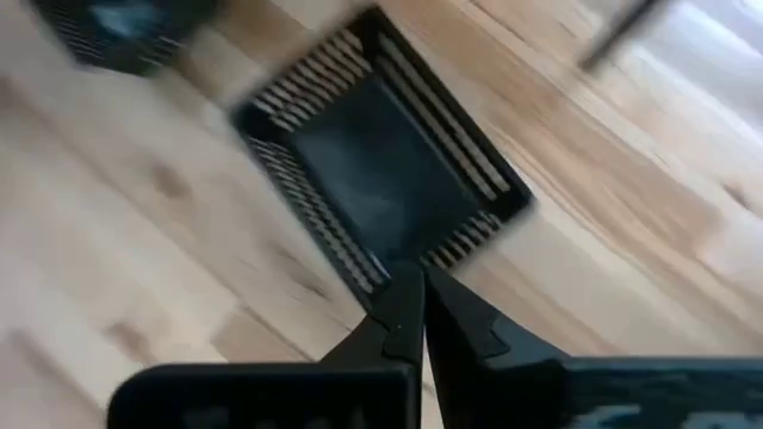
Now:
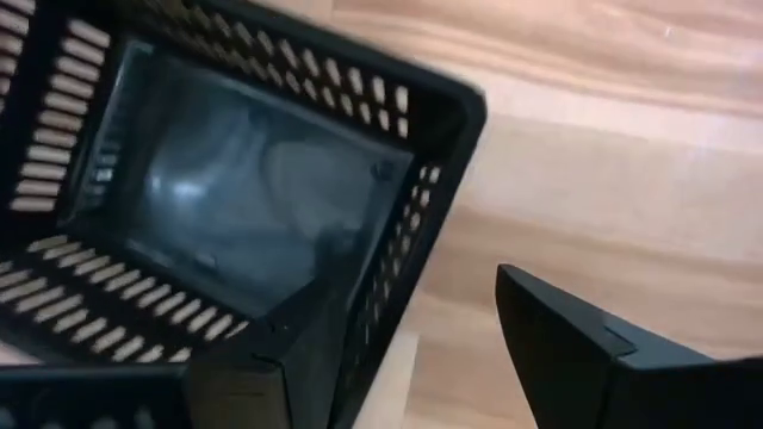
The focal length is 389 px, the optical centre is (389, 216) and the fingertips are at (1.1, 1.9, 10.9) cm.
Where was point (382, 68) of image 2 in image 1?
[496, 162]
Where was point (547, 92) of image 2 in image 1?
[562, 213]
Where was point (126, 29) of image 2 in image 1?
[378, 68]
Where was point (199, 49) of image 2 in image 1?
[414, 104]
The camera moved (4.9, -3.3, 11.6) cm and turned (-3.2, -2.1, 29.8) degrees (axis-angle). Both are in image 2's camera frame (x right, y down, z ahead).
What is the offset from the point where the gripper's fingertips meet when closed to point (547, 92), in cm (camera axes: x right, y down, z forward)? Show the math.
In image 1: (562, 213)
Lens distortion: small
Without the rotation = (562, 213) rotated by (3.2, 2.1, -29.8) degrees = (550, 100)
Shift in y = 100 - 92 = 8 px, too small to triangulate
Depth by eye: about 13.7 cm
Right of the camera = (x - centre x) * depth / focal length = (547 - 389) * 13.7 / 389 = 5.6 cm
Down from the camera = (y - centre y) * depth / focal length = (92 - 216) * 13.7 / 389 = -4.4 cm
From the fingertips = (right, down, depth) - fingertips = (5.6, -4.4, 13.7) - (1.1, 1.9, 10.9) = (4.5, -6.3, 2.8) cm
Would closing now pinch that exact spot? no
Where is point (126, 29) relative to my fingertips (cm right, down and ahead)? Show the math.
In image 1: (378, 68)
Lens distortion: small
Without the rotation = (378, 68) rotated by (3.2, 2.1, -29.8) degrees = (313, 66)
Shift in x = 313 - 126 = 187 px
Pixels from centre = 313 - 389 = -76 px
Depth = (focal length * move right - pixels from centre * move ahead) / shift = (389 * 4.9 - (-76) * 11.6) / 187 = (1906.1 - (-881.6)) / 187 = 2787.7 / 187 = 14.9 cm
Right of the camera: about -10.2 cm
Down from the camera: about -7.3 cm
From the fingertips = (right, down, depth) - fingertips = (-10.2, -7.3, 14.9) - (1.1, 1.9, 10.9) = (-11.3, -9.2, 4.0) cm
Would closing now pinch that exact spot? no
